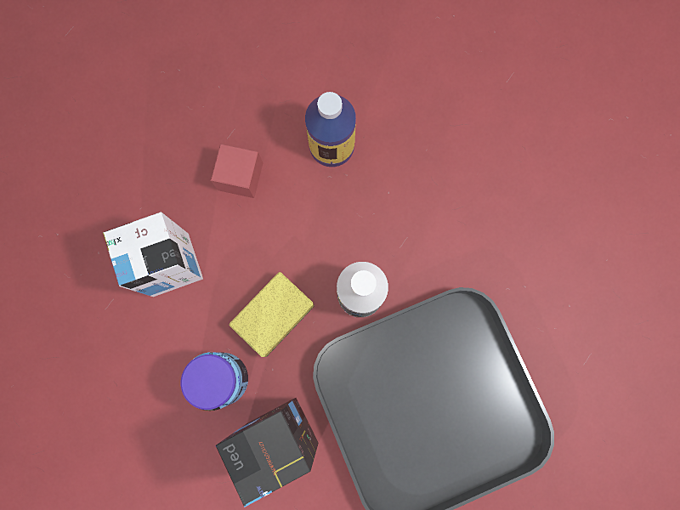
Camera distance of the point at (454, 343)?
It's about 83.8 cm away.

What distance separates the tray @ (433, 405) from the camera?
Roughly 82.5 cm.

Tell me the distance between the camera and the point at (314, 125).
77.4 cm or so.

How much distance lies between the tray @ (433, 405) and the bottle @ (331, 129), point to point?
About 39.4 cm.

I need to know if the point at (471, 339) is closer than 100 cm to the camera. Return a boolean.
true

